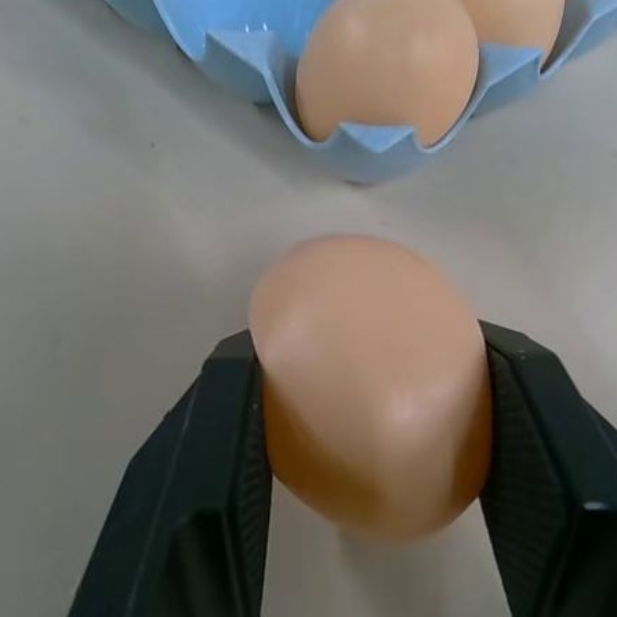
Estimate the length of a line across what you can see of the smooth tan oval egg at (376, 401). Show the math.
Physical size ≈ 4.6 cm
Opposite edges: (353, 236), (396, 538)
Size in pixels = √((396 − 353)² + (538 − 236)²) = 305 px
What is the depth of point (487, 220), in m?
0.149
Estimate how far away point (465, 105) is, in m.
0.134
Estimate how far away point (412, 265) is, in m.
0.086
